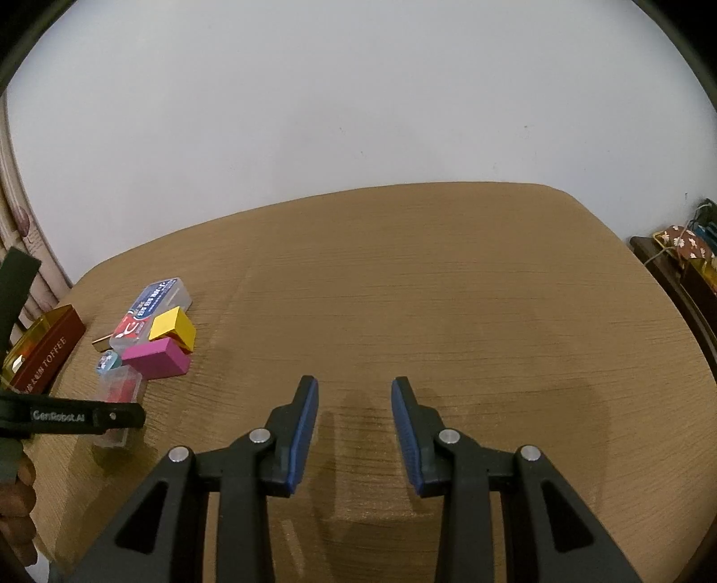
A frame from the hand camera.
Query: How far away from the viewer does the spot at pixel (146, 372) sit?
Result: Maybe 196 millimeters.
Query: I'd like to know the distance between the spot at pixel (562, 383) and the spot at pixel (461, 164).
Result: That's roughly 425 millimeters.
Query: Work out how far the spot at pixel (580, 237) is from the camera's viewpoint.
Result: About 253 millimeters.
Query: which one closer to camera, the spot at pixel (461, 164) or the spot at pixel (258, 275)?
Result: The spot at pixel (258, 275), by the look of it.
